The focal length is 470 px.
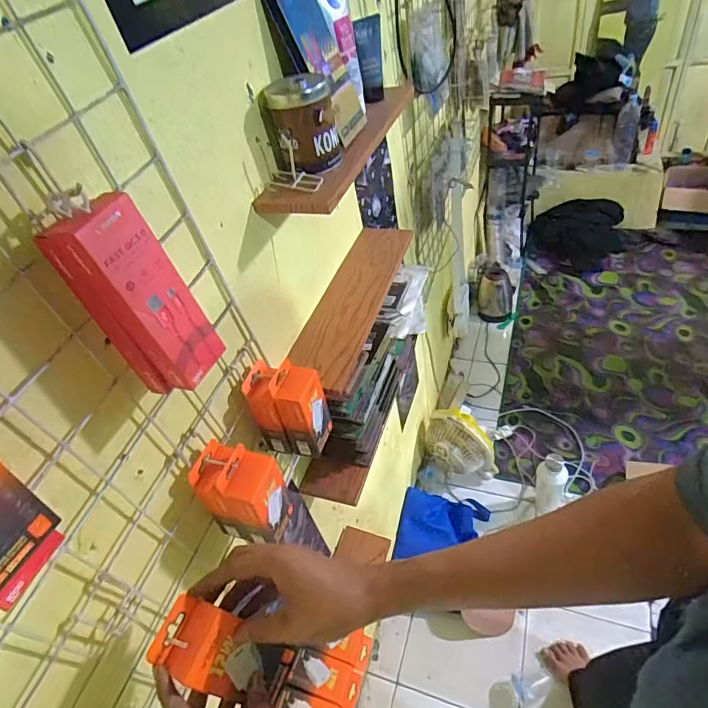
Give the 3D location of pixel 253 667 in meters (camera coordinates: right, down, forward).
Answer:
(-0.085, 0.265, 0.397)

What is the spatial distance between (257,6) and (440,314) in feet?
4.31

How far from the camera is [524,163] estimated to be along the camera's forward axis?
2.22 m

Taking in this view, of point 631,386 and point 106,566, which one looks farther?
point 631,386

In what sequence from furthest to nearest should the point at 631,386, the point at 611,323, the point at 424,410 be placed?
the point at 611,323 → the point at 631,386 → the point at 424,410

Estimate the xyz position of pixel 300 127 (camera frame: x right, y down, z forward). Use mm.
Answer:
(-61, -257, 533)

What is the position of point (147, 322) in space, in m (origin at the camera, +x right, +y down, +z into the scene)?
(-0.151, -0.023, 0.343)

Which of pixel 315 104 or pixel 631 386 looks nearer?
pixel 315 104

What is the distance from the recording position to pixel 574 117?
228.3 cm

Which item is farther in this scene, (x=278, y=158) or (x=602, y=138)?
(x=602, y=138)

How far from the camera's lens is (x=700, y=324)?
187.9 centimetres

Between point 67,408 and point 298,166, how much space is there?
365mm

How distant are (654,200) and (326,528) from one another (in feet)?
7.79

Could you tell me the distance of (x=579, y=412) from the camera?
1.70 meters

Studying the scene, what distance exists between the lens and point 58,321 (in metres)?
0.35

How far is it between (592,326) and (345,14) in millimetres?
1733

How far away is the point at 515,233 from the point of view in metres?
2.33

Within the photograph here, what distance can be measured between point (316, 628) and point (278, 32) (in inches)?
24.08

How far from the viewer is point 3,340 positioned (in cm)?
31.9

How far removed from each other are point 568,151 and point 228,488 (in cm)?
255.9

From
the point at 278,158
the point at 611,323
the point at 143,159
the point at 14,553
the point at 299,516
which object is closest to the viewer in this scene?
the point at 14,553

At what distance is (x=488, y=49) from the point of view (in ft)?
5.78

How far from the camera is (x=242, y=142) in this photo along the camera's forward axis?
1.726 feet
